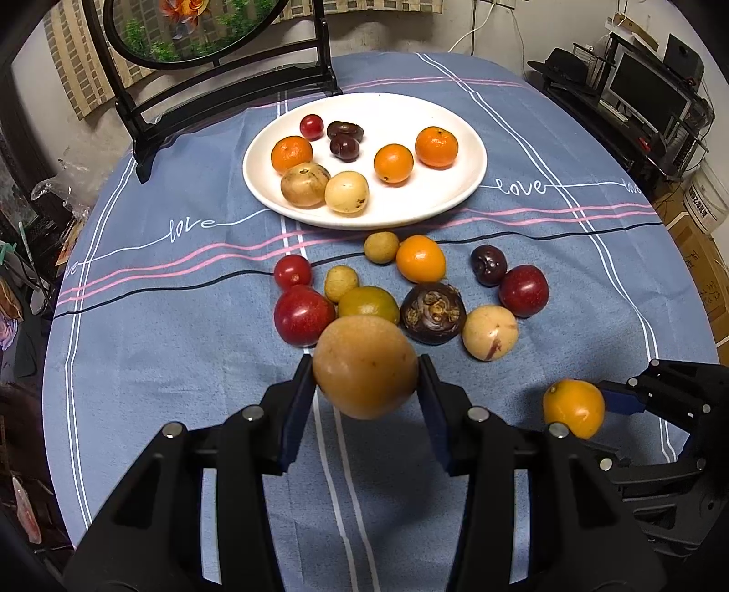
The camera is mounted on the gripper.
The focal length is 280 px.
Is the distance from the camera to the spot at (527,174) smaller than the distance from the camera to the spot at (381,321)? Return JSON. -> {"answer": false}
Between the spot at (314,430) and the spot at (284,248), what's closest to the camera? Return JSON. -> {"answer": "spot at (314,430)"}
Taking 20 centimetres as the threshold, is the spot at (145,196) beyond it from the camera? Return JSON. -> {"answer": true}
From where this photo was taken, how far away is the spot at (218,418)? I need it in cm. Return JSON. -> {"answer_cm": 16.7}
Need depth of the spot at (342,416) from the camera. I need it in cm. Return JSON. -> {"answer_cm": 17.1}
